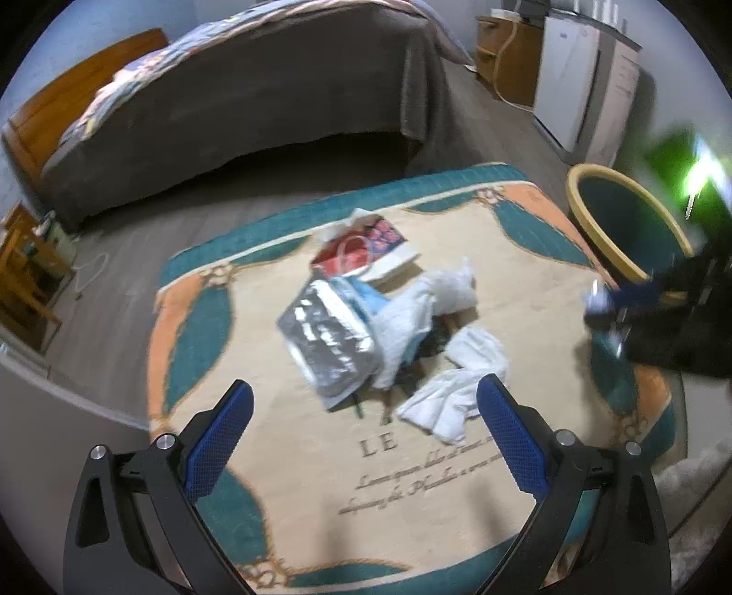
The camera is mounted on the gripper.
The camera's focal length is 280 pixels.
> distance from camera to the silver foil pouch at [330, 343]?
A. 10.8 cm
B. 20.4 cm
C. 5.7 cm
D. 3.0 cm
B
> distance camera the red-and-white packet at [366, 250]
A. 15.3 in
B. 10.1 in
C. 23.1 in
B
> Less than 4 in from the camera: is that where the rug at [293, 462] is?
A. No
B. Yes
A
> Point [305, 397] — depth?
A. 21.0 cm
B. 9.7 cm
A
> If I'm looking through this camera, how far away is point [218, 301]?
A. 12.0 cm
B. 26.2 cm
B
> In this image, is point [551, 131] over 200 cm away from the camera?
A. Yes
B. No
B
